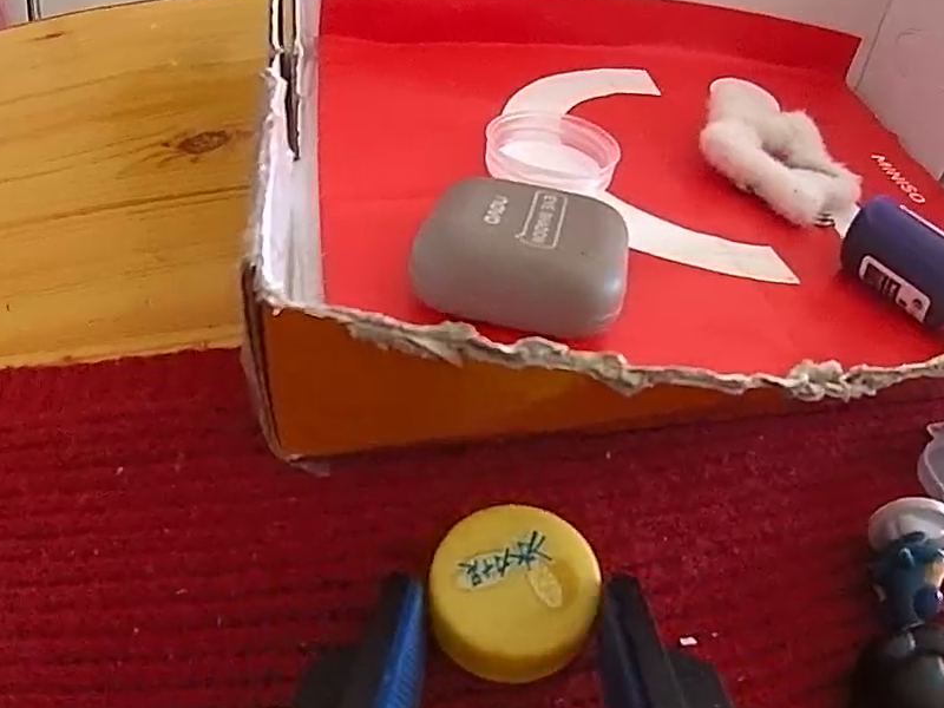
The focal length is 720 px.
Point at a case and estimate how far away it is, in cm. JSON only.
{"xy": [519, 275], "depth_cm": 15.1}
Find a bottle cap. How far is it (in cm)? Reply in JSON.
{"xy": [517, 611], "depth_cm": 11.8}
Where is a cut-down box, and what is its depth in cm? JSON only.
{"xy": [747, 387], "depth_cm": 11.8}
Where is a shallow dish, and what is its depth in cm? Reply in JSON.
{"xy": [555, 145], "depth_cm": 22.3}
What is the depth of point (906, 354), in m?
0.187
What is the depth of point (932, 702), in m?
0.111
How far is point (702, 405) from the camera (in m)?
0.136
